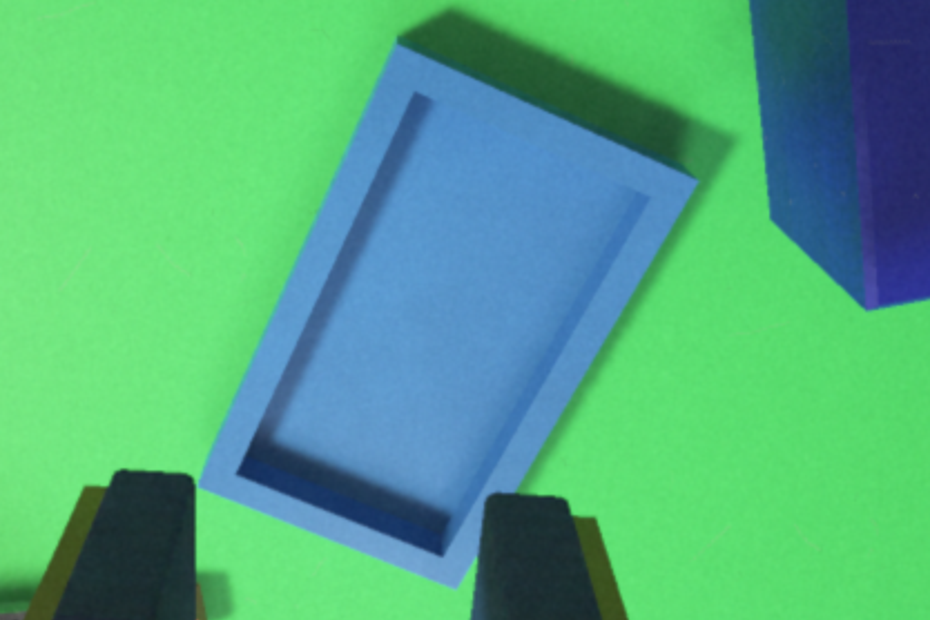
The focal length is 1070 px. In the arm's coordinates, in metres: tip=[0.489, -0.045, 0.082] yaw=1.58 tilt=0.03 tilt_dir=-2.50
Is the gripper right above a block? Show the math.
Block: pixel (911, 94)
Where the gripper would land: (362, 250)
Gap right in the picture ≈ 0.080 m
Gap up in the picture ≈ 0.047 m
Picture right, in the arm's axes = (cos(yaw), sin(yaw)) = (cos(1.58), sin(1.58)) = (-0.009, 1.000)
Picture up, in the arm's axes = (-sin(yaw), cos(yaw)) = (-1.000, -0.009)
Move = gap right × picture right + gap up × picture up = 0.080 × (-0.009, 1.000) + 0.047 × (-1.000, -0.009) = (-0.048, 0.080) m
Target = tip + move = (0.489, -0.045) + (-0.048, 0.080) = (0.441, 0.035) m
Length of the move = √((-0.048)² + 0.080²) = 0.093 m
Lined up (within 0.02 m)? 0.093 ≥ 0.02, so no
